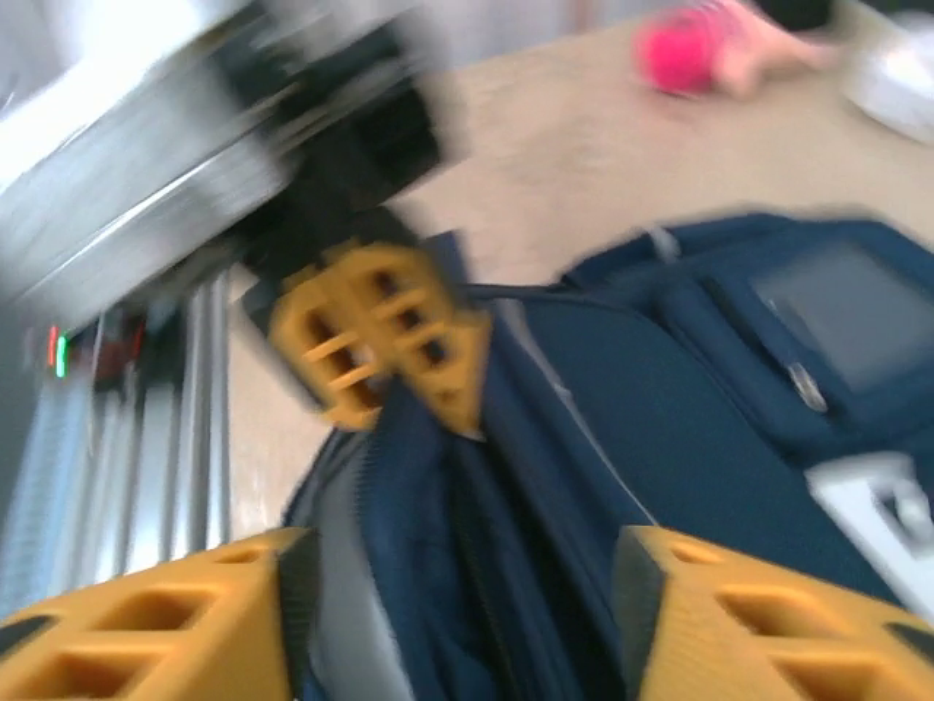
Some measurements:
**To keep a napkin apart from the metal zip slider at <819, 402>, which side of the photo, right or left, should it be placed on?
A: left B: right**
A

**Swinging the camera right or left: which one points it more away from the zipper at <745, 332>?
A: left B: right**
A

